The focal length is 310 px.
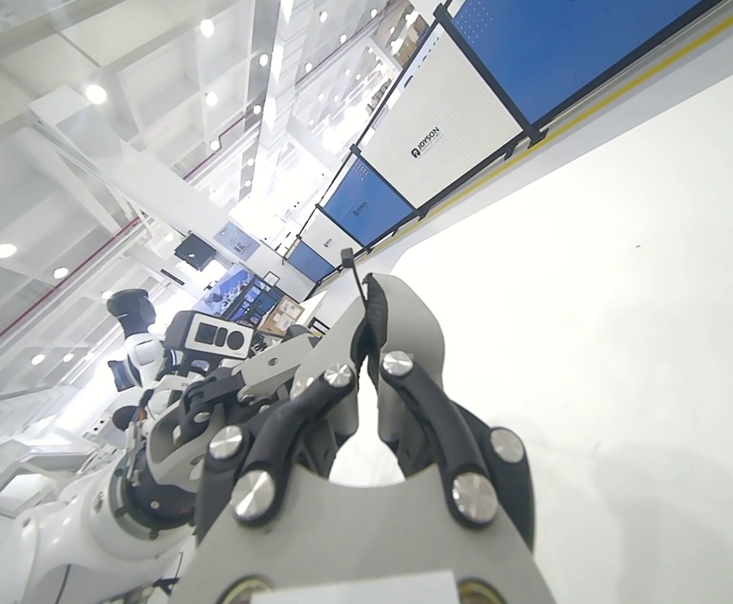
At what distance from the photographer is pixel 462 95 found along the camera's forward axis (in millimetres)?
2154

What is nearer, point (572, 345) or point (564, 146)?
point (572, 345)

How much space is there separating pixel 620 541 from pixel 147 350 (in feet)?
5.634

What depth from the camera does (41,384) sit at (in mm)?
5961

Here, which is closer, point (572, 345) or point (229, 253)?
point (572, 345)

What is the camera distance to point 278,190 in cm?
673.9

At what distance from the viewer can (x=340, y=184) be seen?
3.598 m

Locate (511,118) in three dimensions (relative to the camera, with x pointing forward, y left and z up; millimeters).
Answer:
(2120, -1108, 1385)

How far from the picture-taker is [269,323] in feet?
5.997

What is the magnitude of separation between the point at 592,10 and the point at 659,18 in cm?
32.6

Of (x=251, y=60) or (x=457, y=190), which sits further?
(x=251, y=60)

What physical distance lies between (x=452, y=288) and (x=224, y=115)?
7.622m

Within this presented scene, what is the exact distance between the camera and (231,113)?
620.5cm

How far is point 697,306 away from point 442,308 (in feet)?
0.919

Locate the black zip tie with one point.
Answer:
(354, 276)

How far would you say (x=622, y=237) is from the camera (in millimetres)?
264

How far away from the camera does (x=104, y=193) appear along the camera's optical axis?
5.488m

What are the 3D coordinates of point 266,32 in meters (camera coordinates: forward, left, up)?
(5.496, 1.893, 5.211)
